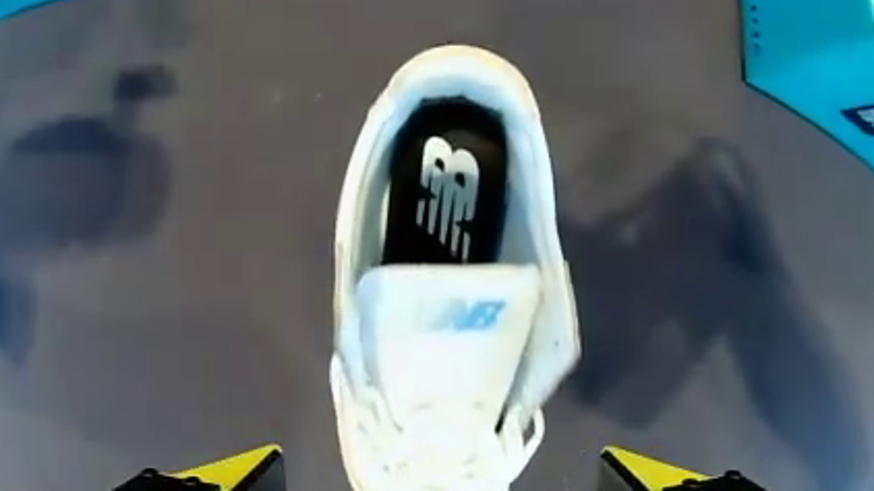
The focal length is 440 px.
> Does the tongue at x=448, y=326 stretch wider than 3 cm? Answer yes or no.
yes
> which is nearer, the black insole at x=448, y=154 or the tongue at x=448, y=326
the tongue
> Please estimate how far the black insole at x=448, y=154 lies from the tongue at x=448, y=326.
9.3 cm
